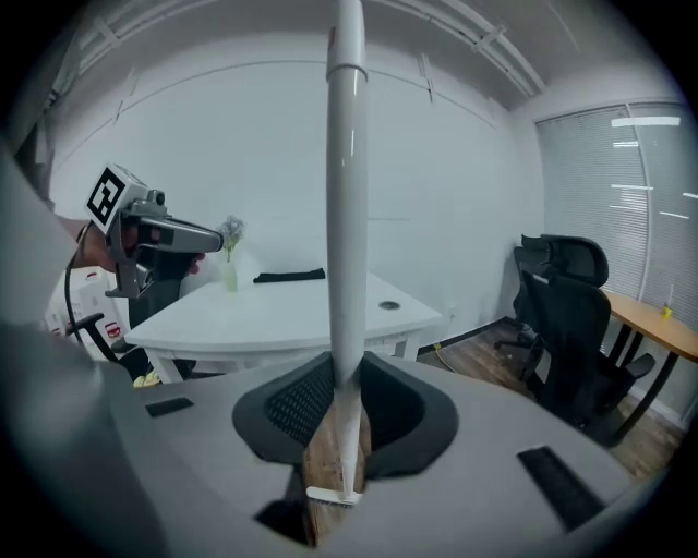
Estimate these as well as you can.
Operator: Tell me the distance from the viewpoint to the slim white broom pole located at (347,196). Report lengths in centimetres.
Robot: 7.0 centimeters.
Operator: Along the viewing direction, how far away is the spot at (435,355) (centimetres)?
Robot: 116.5 centimeters.
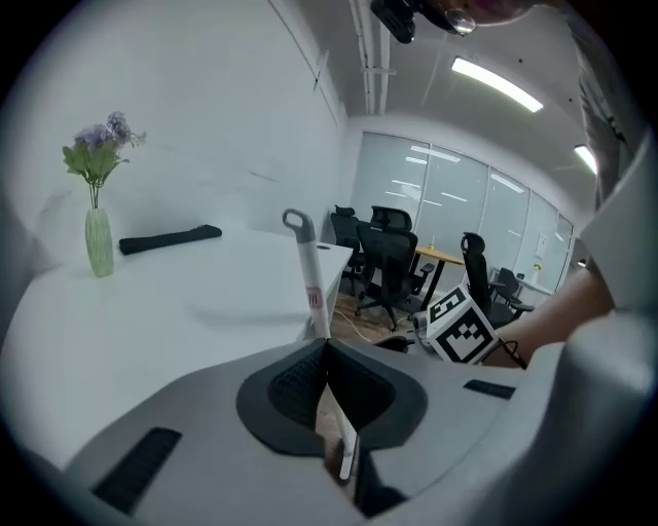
Operator: Tell me the distance from the viewpoint to the spot at (417,216). Report lengths in centimetres.
Robot: 197.7 centimeters.
Operator: Along the viewing direction, how far away is the spot at (404,207) (centimetres)?
Robot: 200.7 centimeters.
